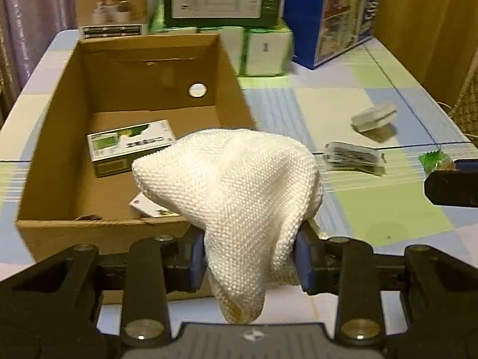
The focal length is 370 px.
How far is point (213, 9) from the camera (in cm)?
60.7
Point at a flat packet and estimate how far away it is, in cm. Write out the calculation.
Pixel: (355, 158)
Edge pixels: (322, 154), (384, 162)
Apparent size = √((384 − 322)² + (162 − 154)²) = 63 px
Actual size ≈ 9.2 cm
Distance = focal length × actual size / apparent size = 370 × 9.2 / 63 = 54.0 cm
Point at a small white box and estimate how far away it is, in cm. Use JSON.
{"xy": [375, 116], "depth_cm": 54.6}
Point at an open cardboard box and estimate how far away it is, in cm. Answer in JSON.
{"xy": [105, 235], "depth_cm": 25.3}
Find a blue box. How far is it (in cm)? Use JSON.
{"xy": [335, 5], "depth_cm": 68.7}
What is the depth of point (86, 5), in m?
0.580
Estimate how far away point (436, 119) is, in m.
0.645
